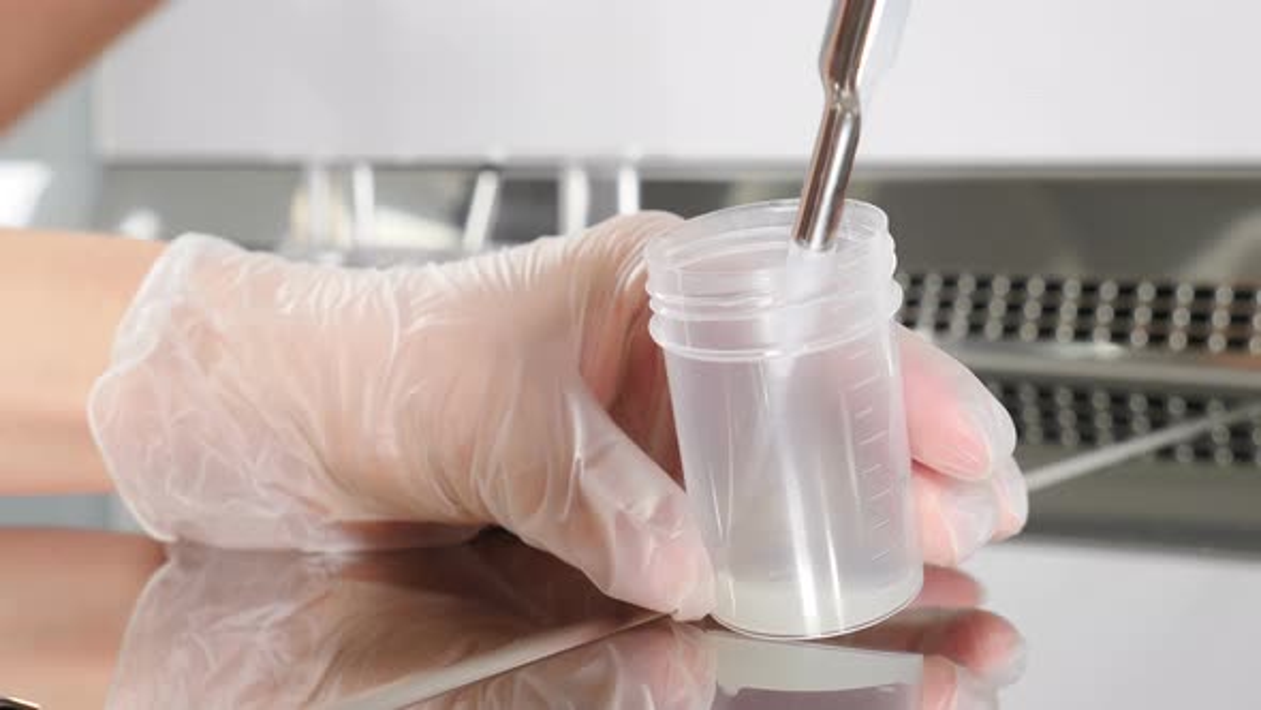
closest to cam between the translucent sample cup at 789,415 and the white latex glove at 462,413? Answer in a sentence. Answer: The translucent sample cup at 789,415 and the white latex glove at 462,413 differ in depth, and the closer of them is the translucent sample cup.
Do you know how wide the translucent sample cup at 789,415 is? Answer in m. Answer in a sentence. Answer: A gripper closing on the translucent sample cup at 789,415 needs an opening of about 0.038 m.
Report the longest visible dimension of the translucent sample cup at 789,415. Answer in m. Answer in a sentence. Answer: The span of the translucent sample cup at 789,415 along its longest direction is 0.073 m.
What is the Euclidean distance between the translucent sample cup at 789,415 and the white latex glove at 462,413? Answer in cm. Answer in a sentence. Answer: distance from the translucent sample cup at 789,415 to the white latex glove at 462,413 is roughly 8.8 cm
